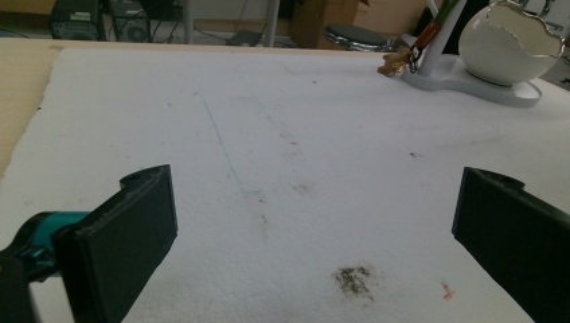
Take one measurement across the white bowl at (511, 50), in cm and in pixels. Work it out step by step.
True size ≈ 12.8 cm
Edges: (469, 21), (545, 72)
Apparent size = sqrt((545 - 469)^2 + (72 - 21)^2) = 92 px
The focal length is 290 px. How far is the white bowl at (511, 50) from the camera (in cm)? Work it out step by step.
Distance = focal length * true size / apparent size = 290 * 12.8 / 92 = 40.3 cm
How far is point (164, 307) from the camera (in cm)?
13.3
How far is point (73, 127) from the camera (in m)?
0.219
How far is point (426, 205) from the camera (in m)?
0.221
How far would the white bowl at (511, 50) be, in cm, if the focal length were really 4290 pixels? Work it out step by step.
Distance = focal length * true size / apparent size = 4290 * 12.8 / 92 = 596.9 cm
